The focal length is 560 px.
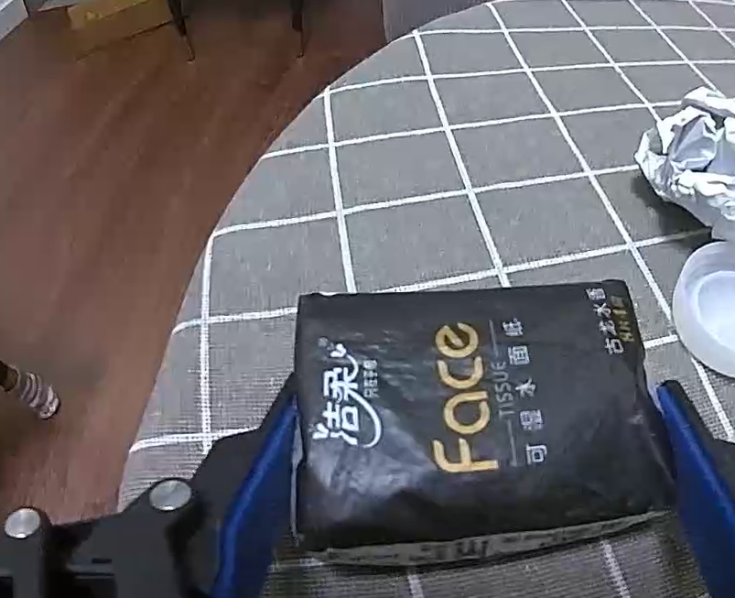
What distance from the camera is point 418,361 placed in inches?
4.18

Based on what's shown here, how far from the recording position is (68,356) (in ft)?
2.57

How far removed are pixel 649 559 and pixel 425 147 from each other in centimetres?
14.1

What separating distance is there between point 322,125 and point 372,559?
14.5cm

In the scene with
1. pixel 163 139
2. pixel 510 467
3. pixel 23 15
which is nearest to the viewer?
pixel 510 467

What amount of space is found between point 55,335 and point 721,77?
91.9 centimetres

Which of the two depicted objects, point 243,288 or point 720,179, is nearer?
point 720,179

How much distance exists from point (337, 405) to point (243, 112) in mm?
1096

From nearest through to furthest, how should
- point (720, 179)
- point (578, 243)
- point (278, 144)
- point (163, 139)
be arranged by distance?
point (720, 179) → point (578, 243) → point (278, 144) → point (163, 139)

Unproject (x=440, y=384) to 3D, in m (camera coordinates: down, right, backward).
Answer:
(0.016, 0.013, -0.103)

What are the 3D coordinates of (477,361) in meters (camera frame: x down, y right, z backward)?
(0.012, 0.021, -0.105)

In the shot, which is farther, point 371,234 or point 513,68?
point 513,68

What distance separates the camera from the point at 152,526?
0.251ft

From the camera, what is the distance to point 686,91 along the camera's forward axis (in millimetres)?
194

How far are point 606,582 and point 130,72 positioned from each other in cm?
148.1

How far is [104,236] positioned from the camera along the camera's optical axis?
926 mm

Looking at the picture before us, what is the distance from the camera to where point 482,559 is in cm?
10.6

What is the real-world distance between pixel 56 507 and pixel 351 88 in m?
0.71

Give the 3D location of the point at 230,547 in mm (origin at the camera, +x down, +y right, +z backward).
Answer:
(37, -22, -77)

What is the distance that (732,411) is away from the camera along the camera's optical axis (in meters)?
0.12

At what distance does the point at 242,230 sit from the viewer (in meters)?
0.17

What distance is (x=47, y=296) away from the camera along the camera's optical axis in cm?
86.0
